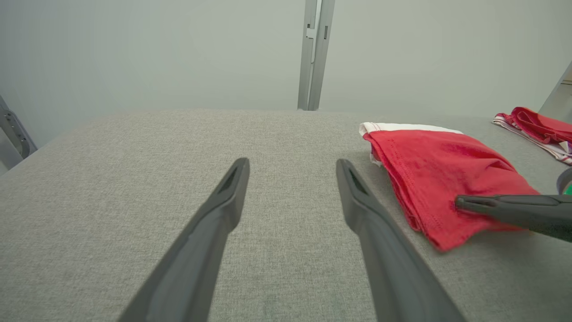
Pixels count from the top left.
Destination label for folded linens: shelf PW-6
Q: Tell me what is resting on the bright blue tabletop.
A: The tabletop is grey, not blue; folded cloths are on it
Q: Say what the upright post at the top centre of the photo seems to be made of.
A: It seems to be made of metal.
Q: How much distance separates the camera from point (181,101), in inches? Roughly is fine.
A: Point (181,101) appears at a camera distance of 29 inches.
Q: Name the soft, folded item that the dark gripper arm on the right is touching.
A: A red and white cloth
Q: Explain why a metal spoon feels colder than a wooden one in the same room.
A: Metal conducts heat away from your hand faster than wood does.
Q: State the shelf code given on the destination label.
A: PW-6
